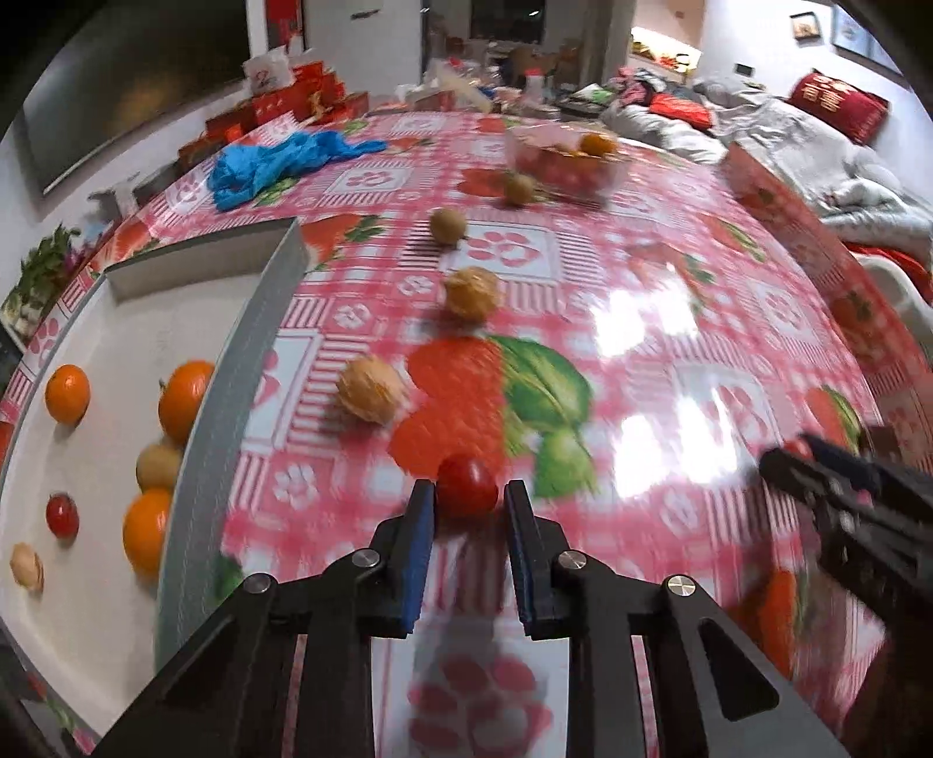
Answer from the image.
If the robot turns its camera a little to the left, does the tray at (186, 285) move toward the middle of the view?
yes

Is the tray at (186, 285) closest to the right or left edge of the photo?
left

